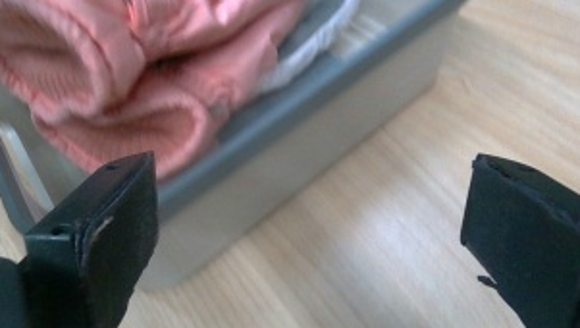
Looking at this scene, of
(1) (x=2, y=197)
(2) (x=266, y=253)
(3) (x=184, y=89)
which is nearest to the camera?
(1) (x=2, y=197)

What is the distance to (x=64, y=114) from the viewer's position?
0.208 m

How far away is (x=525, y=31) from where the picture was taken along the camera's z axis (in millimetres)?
307

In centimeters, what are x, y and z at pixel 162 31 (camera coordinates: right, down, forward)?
(-6.0, -6.2, 19.4)

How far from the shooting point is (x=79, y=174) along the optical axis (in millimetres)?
273

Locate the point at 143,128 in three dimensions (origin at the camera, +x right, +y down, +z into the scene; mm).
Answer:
(-78, -19, 219)

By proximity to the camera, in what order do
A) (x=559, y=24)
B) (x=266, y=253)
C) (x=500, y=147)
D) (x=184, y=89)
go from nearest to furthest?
1. (x=184, y=89)
2. (x=266, y=253)
3. (x=500, y=147)
4. (x=559, y=24)

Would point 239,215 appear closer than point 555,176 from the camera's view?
Yes

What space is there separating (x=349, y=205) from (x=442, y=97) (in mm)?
102

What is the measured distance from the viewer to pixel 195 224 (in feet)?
0.632

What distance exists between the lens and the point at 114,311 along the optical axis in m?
0.071

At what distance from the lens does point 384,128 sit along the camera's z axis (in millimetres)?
275

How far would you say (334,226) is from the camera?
9.51 inches

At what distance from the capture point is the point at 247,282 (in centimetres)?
22.9

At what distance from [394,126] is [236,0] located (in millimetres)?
129

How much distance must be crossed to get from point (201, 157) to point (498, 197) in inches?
6.20

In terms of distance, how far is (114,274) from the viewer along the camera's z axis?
0.071m

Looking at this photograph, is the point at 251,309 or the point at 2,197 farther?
the point at 251,309

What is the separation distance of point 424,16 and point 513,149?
4.17 inches

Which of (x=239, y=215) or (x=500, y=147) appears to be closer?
(x=239, y=215)

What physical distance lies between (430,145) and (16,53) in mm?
234

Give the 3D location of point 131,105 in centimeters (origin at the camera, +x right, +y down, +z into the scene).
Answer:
(-8.0, -3.0, 20.8)

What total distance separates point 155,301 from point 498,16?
0.310 meters
